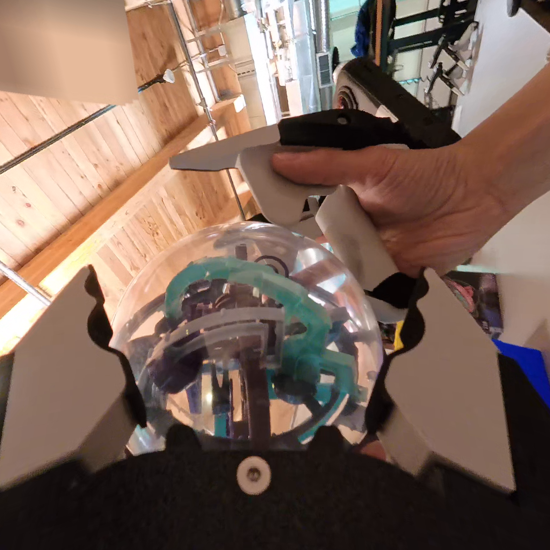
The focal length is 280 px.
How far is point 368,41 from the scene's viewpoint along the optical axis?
2428mm

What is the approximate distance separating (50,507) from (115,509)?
13mm

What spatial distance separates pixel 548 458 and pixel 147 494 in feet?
0.25

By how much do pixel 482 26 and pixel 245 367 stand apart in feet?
5.73

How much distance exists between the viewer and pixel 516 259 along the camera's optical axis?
63.8cm

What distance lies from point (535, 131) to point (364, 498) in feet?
0.65

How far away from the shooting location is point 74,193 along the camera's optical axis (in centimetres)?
230.9

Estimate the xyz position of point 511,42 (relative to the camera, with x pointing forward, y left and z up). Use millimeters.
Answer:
(847, -642, 637)

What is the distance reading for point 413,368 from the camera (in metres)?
0.08

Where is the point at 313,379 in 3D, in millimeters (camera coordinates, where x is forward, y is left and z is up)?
(136, -17, -51)

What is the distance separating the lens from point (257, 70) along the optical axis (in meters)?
3.39

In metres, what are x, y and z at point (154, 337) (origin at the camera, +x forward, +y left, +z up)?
(0.121, 0.055, -0.029)

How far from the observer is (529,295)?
565mm

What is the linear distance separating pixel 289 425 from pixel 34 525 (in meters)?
0.10

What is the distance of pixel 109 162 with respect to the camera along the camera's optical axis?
2.59m

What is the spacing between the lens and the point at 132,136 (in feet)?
9.21

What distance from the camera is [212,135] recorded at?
3471 mm
